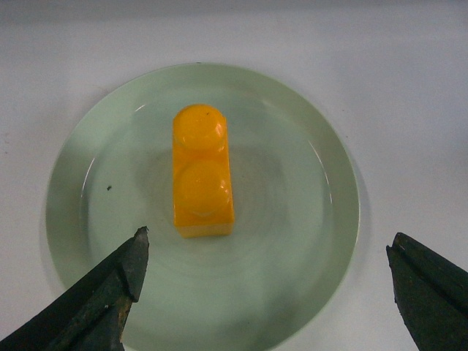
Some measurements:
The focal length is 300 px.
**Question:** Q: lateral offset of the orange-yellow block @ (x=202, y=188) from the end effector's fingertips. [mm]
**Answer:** 26mm to the left

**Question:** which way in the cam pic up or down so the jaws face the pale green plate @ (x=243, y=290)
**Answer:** down

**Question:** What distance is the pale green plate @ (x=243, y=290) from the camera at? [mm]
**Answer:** 176mm

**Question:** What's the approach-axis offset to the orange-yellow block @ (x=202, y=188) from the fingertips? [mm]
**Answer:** 43mm

